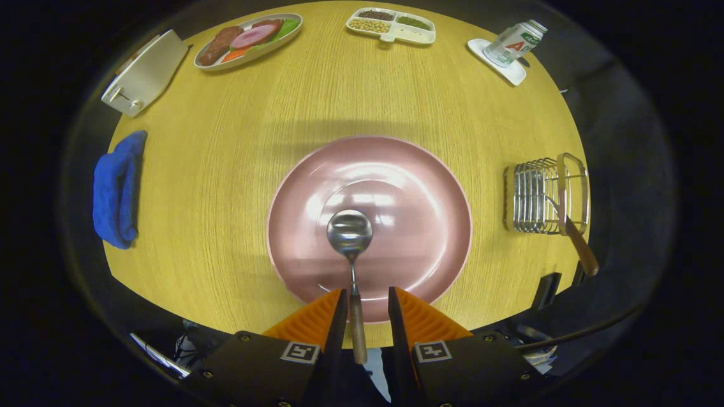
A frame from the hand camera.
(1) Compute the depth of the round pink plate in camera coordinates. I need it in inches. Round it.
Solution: Maybe 8 in.
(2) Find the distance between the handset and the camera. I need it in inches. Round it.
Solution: This photo doesn't show any handset.
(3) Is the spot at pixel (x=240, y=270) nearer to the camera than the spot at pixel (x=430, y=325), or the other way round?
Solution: The spot at pixel (x=430, y=325), by the look of it.
